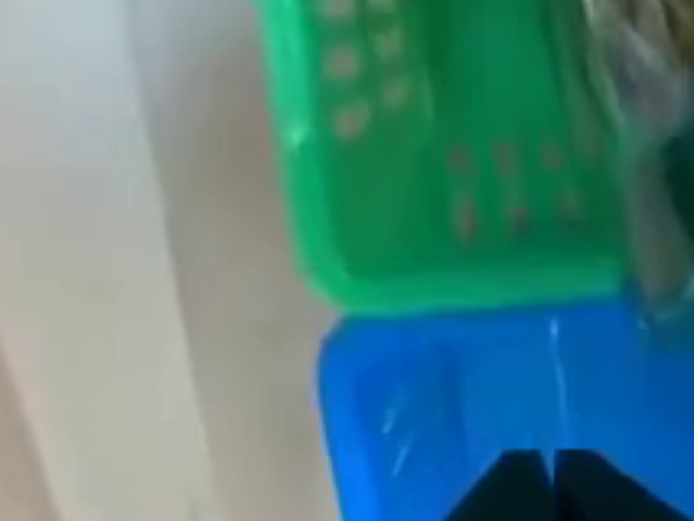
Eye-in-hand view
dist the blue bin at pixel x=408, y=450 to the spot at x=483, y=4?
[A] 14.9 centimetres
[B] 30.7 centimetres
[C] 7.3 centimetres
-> C
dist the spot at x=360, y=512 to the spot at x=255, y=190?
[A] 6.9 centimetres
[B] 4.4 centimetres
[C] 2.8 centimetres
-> A
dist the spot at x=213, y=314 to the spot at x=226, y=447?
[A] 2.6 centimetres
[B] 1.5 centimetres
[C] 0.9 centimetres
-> A
